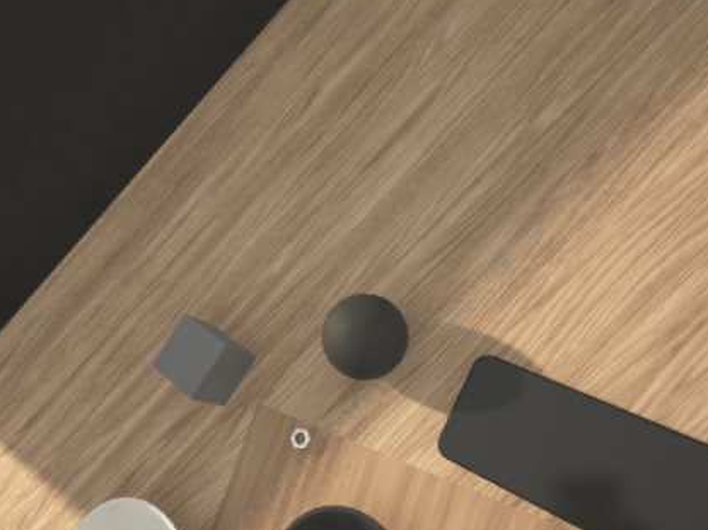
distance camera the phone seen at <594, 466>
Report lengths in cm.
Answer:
33.6 centimetres.
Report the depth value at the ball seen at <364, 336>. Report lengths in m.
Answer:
0.357 metres.
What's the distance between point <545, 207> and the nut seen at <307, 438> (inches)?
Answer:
8.7 inches.
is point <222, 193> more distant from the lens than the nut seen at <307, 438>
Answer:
Yes.
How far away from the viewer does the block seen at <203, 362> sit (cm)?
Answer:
40.1 centimetres.
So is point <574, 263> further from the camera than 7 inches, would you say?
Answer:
Yes.
